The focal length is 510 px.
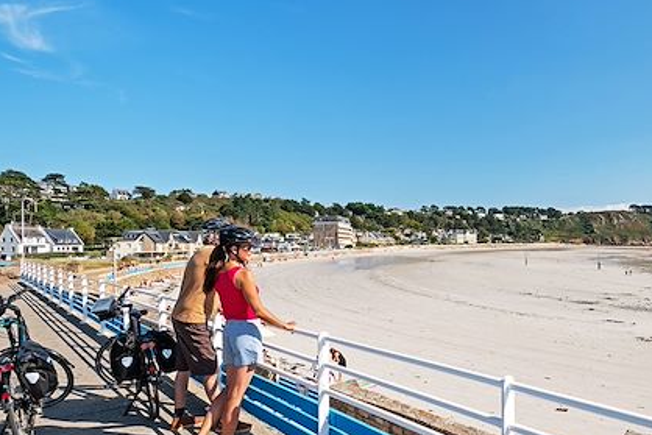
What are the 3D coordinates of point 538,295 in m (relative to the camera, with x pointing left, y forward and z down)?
(-11.70, 26.63, 4.29)

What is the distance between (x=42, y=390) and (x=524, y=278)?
38311mm

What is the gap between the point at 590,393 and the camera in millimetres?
9563

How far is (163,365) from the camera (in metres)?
5.56

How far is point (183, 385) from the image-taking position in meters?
5.22

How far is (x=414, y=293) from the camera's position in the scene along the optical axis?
28.1m

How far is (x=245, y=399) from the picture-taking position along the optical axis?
213 inches

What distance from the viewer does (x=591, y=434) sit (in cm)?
722

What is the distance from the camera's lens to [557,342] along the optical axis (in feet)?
47.1

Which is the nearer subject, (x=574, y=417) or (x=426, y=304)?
(x=574, y=417)

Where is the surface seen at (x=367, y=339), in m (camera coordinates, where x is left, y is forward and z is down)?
(-1.33, 15.83, 3.85)

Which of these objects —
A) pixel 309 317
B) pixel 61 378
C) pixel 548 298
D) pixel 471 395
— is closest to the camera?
pixel 61 378

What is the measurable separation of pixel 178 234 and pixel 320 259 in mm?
22347

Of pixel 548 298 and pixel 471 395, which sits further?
pixel 548 298

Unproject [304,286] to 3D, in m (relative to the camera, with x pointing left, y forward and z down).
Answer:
(1.23, 33.03, 4.47)

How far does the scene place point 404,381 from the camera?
35.6ft

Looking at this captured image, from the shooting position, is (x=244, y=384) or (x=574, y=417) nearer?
(x=244, y=384)

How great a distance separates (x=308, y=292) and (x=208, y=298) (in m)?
24.9

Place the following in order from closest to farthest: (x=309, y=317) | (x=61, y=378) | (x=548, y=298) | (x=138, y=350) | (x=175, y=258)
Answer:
(x=138, y=350) → (x=61, y=378) → (x=309, y=317) → (x=548, y=298) → (x=175, y=258)

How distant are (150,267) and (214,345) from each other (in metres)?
32.5

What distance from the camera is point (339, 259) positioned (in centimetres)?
7094

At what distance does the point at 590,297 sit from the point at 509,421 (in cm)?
2670

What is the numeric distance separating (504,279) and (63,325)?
31375 millimetres
